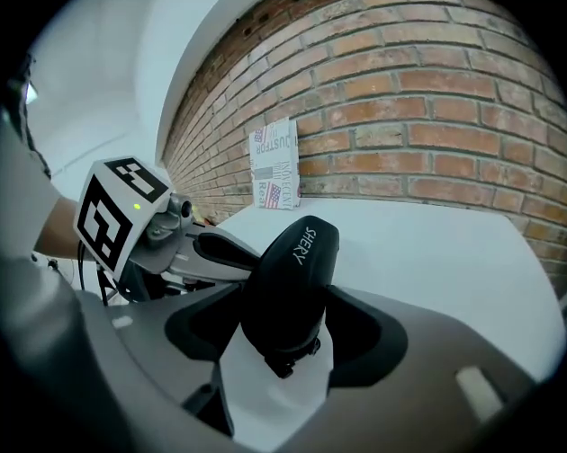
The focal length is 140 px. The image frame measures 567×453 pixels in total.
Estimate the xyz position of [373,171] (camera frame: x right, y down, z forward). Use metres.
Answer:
(0.219, -0.134, 0.282)

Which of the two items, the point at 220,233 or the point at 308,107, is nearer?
the point at 220,233

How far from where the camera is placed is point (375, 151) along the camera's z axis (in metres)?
0.254

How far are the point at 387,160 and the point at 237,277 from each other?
1.205 ft

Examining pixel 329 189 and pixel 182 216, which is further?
pixel 329 189

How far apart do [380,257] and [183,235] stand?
25.3 cm

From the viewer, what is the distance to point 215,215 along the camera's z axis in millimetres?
1099

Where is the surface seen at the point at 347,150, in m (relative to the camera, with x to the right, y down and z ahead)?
(0.160, -0.188, 0.292)

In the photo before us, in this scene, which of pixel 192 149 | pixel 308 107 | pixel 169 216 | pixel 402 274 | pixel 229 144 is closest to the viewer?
pixel 169 216

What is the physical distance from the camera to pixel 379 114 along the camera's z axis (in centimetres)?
20.3

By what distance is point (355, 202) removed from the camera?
1.089 feet

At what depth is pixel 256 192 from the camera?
448 millimetres

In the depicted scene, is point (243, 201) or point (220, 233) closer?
point (220, 233)

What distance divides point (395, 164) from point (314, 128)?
0.726ft

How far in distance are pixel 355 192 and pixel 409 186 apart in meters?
0.140

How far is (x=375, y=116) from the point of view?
210 millimetres

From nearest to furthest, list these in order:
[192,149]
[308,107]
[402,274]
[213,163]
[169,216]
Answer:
[169,216] < [402,274] < [308,107] < [213,163] < [192,149]

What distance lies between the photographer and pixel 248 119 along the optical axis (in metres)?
0.403

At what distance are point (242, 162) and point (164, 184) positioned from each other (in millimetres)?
503

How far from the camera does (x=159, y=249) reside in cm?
8.6

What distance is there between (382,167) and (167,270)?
0.408 metres

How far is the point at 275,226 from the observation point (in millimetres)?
334

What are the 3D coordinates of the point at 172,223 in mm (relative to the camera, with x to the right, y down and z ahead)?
(-98, -2, 101)
